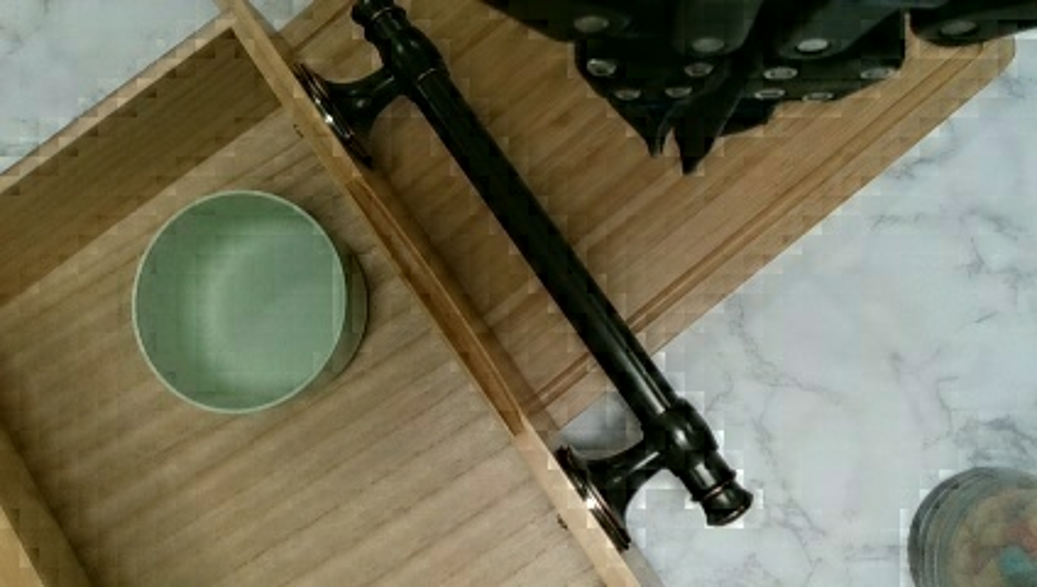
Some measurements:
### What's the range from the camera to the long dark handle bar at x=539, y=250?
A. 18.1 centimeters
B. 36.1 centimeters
B

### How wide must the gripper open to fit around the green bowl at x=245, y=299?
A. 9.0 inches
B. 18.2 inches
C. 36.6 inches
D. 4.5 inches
D

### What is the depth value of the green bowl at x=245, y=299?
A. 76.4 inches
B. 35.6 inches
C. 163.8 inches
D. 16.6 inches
D

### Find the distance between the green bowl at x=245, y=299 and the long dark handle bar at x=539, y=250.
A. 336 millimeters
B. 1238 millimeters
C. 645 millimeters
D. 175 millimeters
D

